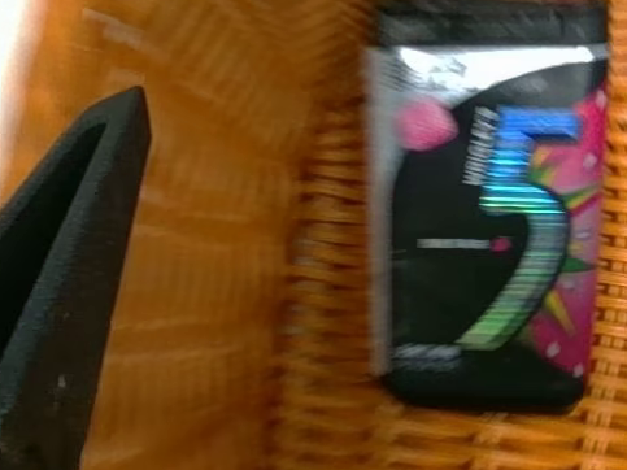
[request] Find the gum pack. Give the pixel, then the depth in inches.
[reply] (490, 196), 6.4 inches
